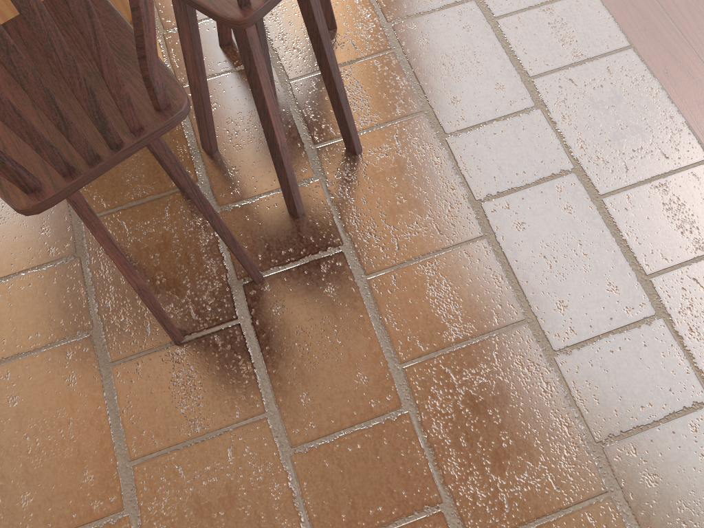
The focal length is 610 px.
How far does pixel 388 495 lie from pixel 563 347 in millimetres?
668

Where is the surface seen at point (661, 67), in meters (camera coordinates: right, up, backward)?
(1.11, 0.71, -2.19)

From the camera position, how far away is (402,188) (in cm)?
204

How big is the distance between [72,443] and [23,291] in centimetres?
53

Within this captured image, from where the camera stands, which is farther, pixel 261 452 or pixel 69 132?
pixel 261 452

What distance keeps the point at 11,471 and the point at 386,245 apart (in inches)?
50.1

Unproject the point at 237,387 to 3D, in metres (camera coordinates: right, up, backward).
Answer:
(-0.34, -0.36, -1.79)

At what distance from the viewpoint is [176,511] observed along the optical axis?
1668mm

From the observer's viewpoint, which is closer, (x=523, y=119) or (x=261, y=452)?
(x=261, y=452)

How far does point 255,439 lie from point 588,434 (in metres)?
0.94

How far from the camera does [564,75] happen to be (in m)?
2.19

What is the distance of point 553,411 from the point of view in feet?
5.71

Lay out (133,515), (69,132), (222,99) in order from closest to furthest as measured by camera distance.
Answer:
1. (69,132)
2. (133,515)
3. (222,99)

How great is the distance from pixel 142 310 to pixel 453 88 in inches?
51.6

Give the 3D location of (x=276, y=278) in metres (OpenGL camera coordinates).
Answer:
(-0.24, -0.05, -1.92)

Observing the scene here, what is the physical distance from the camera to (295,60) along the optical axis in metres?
2.26

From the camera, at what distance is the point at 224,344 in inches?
72.7

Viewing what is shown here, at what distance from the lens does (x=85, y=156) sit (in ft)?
3.53

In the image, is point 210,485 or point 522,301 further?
point 522,301

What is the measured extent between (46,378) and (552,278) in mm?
1567

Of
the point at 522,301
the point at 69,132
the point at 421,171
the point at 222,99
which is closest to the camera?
the point at 69,132

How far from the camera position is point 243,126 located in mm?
2153

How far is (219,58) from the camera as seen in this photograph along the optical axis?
2.27 meters
